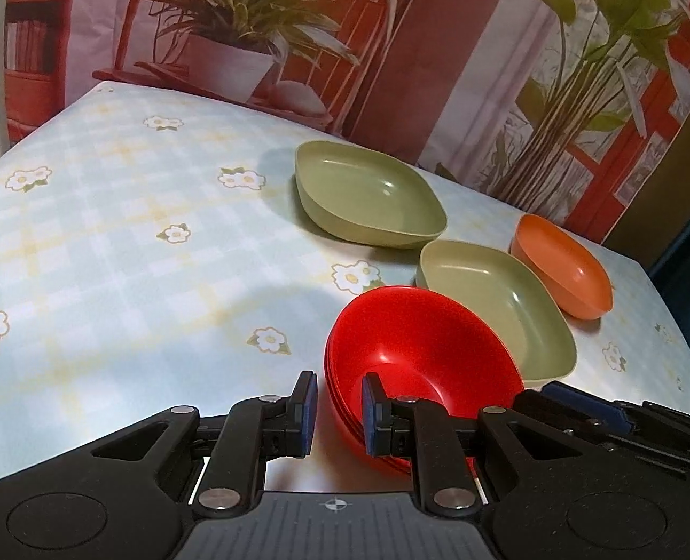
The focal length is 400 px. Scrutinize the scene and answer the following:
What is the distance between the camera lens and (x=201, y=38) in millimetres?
476

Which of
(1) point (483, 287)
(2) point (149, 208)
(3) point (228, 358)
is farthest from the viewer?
(1) point (483, 287)

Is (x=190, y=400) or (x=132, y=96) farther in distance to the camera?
(x=132, y=96)

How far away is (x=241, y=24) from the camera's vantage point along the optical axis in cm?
46.2

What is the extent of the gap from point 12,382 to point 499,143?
638mm

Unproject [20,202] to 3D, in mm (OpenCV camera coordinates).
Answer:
(-274, -67, 251)

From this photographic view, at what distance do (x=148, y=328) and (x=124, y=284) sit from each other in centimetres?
4.1

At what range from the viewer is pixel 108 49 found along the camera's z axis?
18.98 inches

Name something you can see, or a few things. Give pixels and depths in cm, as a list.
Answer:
- deeper green square bowl [366, 198]: 40.0 cm
- green square plate [500, 300]: 35.9 cm
- table [94, 257]: 24.7 cm
- orange bowl [561, 268]: 45.5 cm

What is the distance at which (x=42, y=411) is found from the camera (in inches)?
6.58

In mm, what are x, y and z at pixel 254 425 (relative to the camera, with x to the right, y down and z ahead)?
(-20, 33, 85)

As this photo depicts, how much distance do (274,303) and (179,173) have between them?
166 millimetres

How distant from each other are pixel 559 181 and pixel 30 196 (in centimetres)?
69.9

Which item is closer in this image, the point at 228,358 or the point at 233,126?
the point at 228,358

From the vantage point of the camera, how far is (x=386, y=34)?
1.522 feet

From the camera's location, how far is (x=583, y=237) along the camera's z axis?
632mm

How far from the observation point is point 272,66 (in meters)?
0.507

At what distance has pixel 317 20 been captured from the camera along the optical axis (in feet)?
1.502
